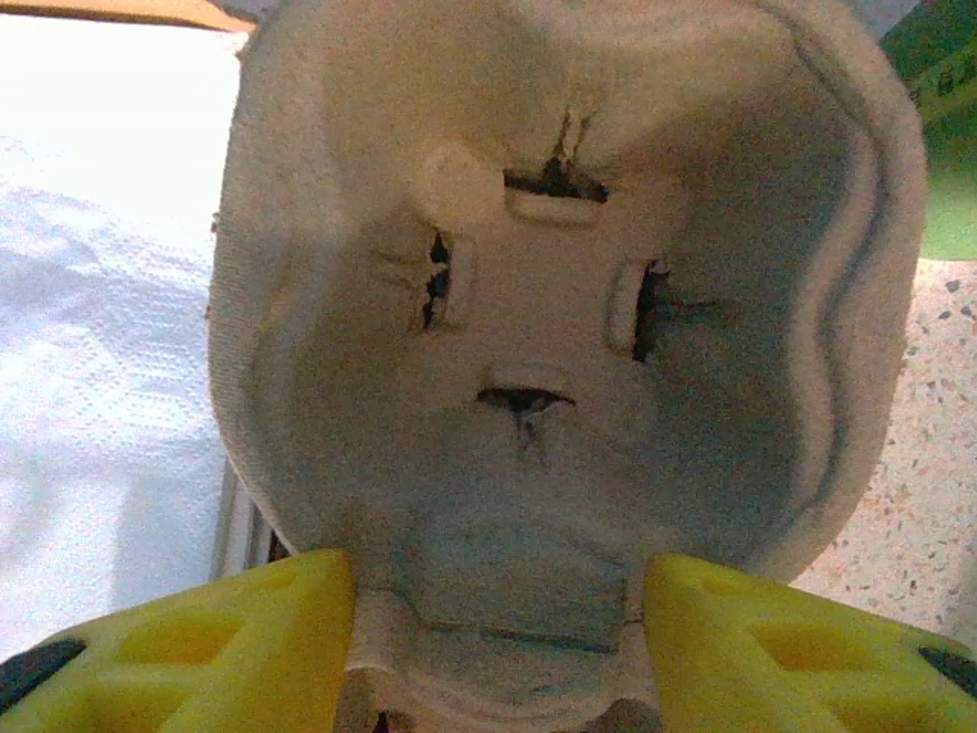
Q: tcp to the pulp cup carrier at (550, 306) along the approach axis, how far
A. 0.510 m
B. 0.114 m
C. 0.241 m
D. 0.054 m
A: D. 0.054 m
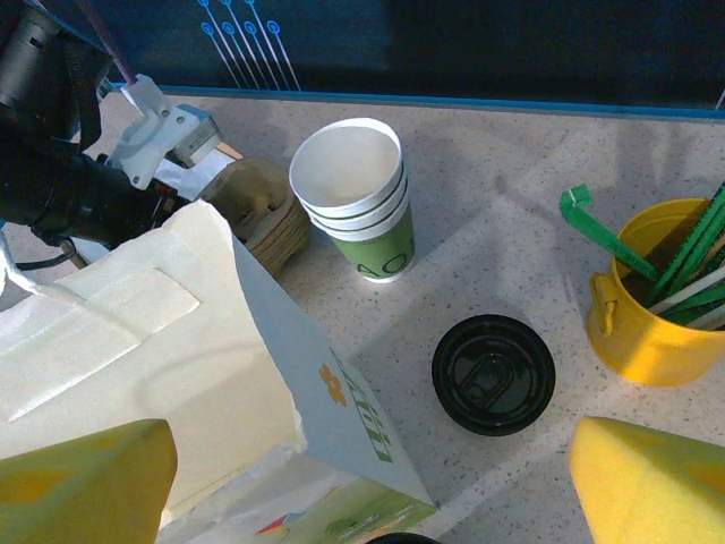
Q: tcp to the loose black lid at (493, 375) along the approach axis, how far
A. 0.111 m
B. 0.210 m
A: B. 0.210 m
